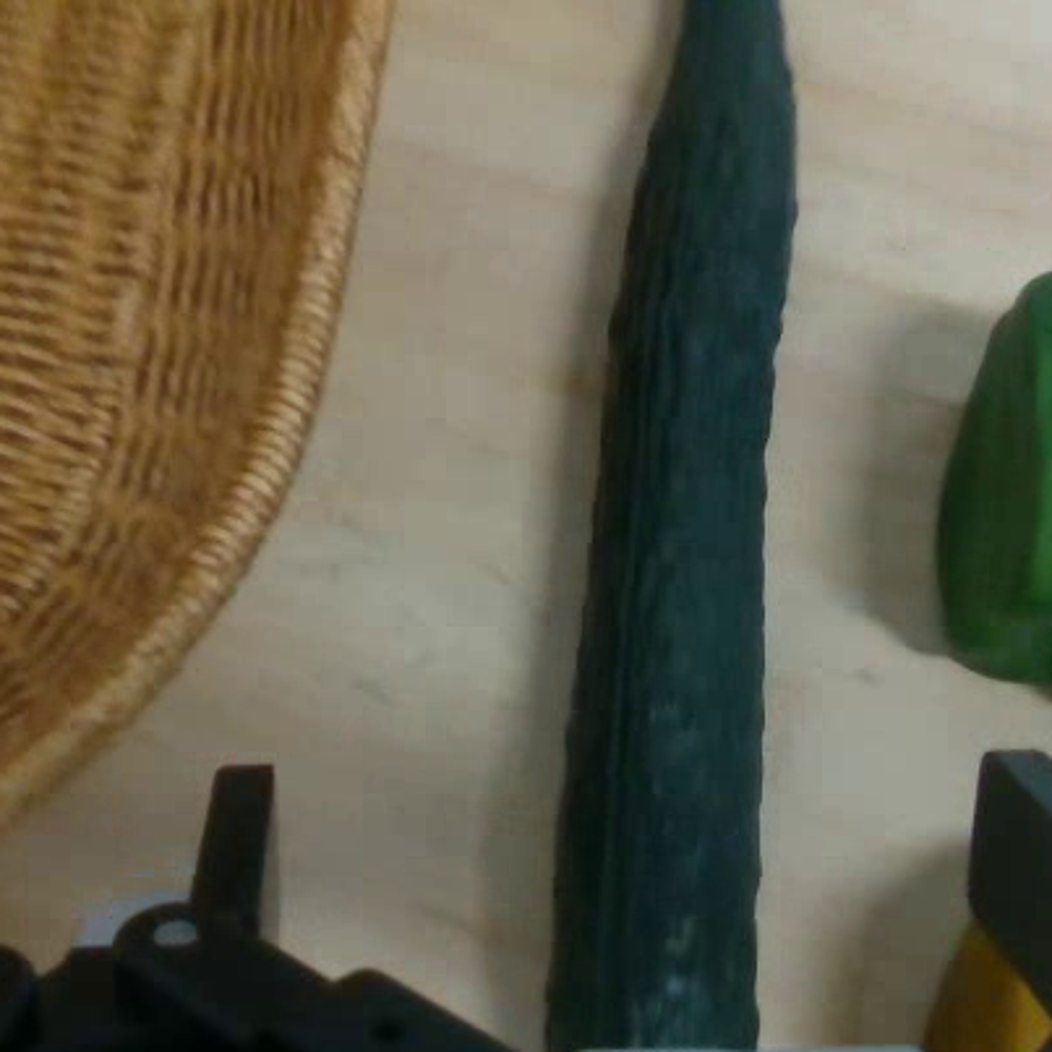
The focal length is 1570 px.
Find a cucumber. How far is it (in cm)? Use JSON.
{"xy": [656, 854], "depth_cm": 27.3}
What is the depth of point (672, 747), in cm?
27.9
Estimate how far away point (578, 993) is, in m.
0.278
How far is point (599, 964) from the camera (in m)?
0.275
